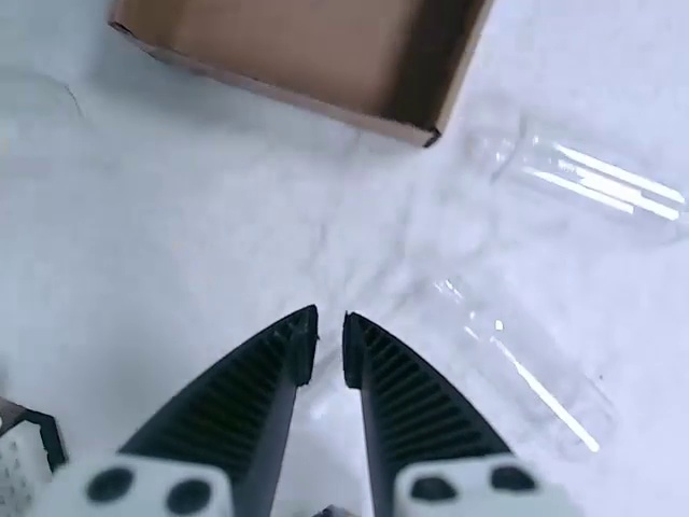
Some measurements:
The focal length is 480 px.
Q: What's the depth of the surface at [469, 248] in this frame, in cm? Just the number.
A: 26.7
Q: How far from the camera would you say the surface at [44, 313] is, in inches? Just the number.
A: 10.9
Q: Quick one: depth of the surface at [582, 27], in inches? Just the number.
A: 10.2
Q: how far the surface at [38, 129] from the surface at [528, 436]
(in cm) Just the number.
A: 31.8
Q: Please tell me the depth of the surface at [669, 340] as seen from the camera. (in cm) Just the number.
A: 26.3
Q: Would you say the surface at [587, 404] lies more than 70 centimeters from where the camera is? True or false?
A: false
